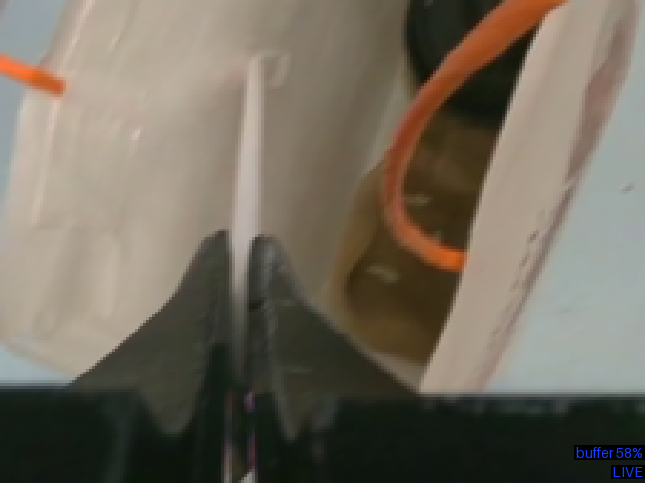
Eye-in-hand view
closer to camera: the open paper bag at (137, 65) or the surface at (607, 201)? the open paper bag at (137, 65)
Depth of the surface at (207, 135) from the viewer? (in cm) 27.6 centimeters
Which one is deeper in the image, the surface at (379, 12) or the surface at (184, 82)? the surface at (379, 12)
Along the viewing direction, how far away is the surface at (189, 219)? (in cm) 28.1 centimeters
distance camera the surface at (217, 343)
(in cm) 9.4 centimeters
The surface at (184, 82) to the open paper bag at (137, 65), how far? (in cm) 2.7 centimeters
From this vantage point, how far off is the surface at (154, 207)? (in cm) 25.9 centimeters
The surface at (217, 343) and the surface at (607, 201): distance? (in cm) 34.8 centimeters
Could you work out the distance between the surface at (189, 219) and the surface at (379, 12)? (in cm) 16.9 centimeters
